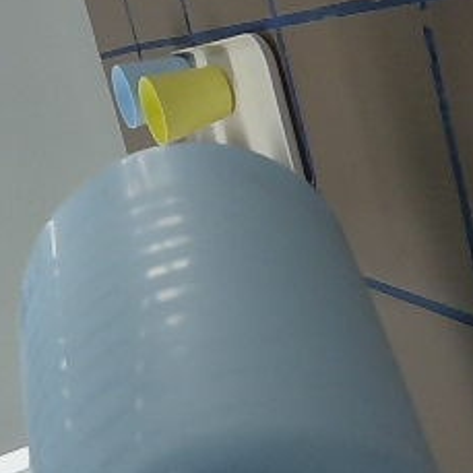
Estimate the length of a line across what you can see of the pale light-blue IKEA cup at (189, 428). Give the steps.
Actual size ~ 5.5 cm
Edge pixels: (31, 442), (412, 409)
Size in pixels = sqrt((412 - 31)**2 + (442 - 409)**2) = 382 px
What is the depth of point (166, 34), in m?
1.18
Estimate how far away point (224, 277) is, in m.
0.15
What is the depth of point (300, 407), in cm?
12.3
